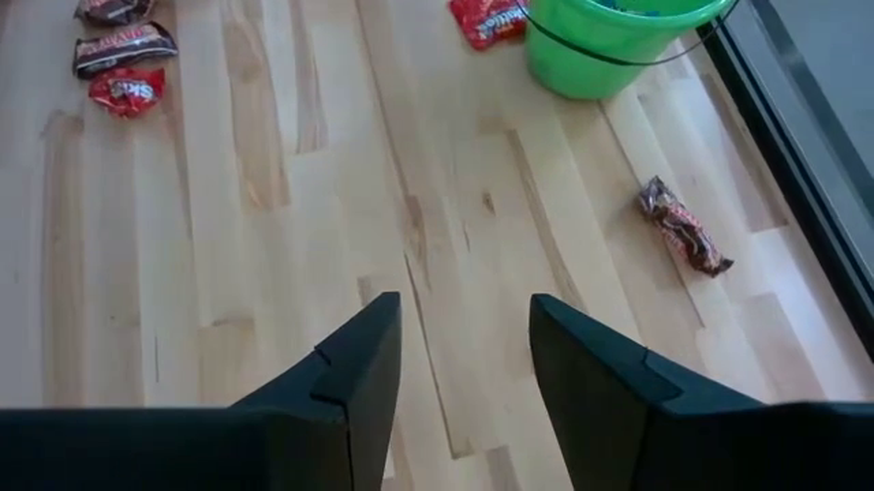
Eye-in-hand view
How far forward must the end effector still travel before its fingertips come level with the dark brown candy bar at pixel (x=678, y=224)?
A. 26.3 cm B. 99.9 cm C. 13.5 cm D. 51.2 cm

A

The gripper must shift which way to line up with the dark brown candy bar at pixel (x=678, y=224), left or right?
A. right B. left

A

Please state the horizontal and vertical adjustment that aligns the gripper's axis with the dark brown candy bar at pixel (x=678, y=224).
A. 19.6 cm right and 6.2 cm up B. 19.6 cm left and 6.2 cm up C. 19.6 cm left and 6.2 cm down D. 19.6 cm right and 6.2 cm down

D

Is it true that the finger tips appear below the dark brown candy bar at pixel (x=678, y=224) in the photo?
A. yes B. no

A

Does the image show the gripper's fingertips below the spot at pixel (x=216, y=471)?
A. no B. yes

A

